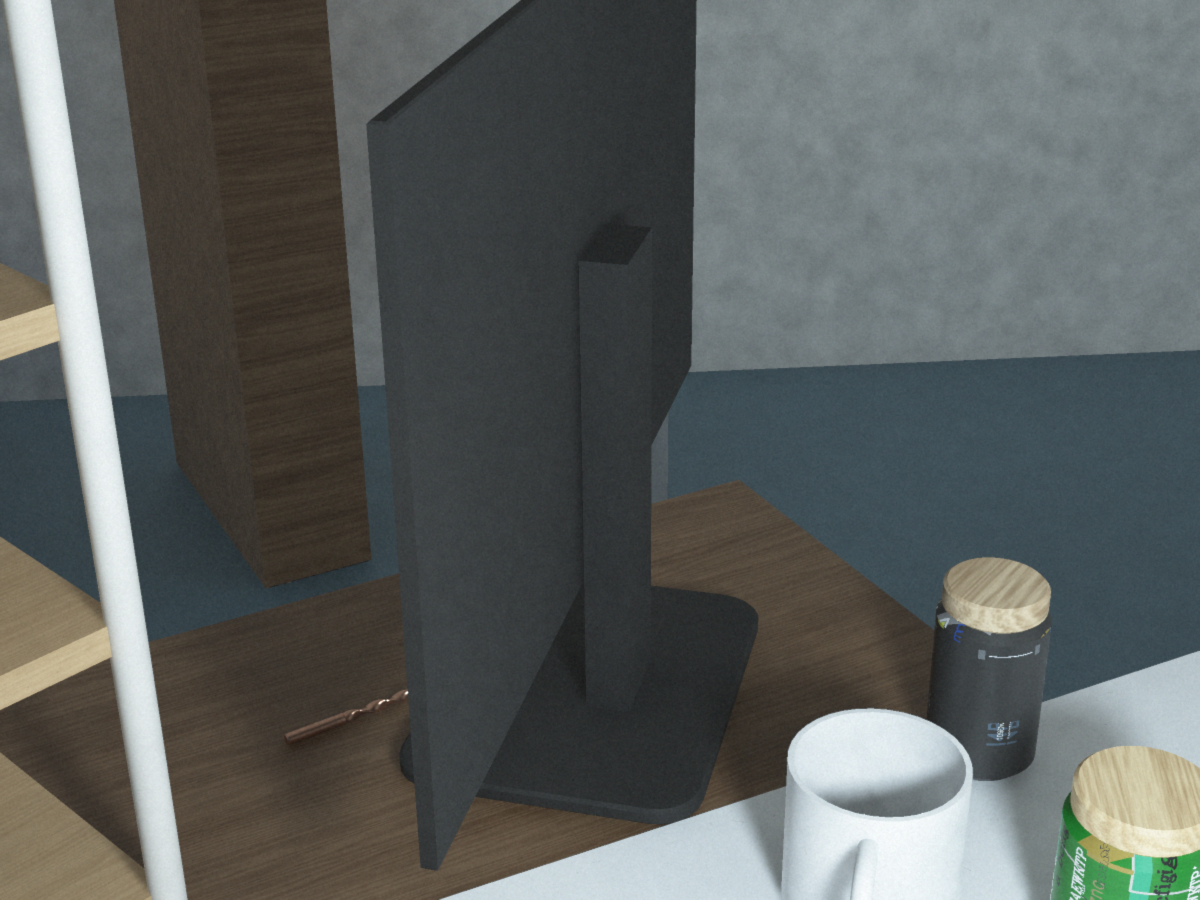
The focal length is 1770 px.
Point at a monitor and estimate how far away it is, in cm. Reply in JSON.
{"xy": [546, 418], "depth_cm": 85.9}
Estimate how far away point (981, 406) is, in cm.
325.9
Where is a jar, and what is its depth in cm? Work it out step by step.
Position in the image: (991, 663)
Edges: (979, 780), (999, 558)
Apparent size = sqrt((999 - 979)^2 + (780 - 558)^2) = 223 px
Physical size: about 12.0 cm
Depth = focal length * physical size / apparent size = 1770 * 12.0 / 223 = 95.2 cm
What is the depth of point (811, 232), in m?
3.295
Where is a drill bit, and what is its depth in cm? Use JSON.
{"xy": [342, 718], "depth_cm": 100.8}
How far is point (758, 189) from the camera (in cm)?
324.8
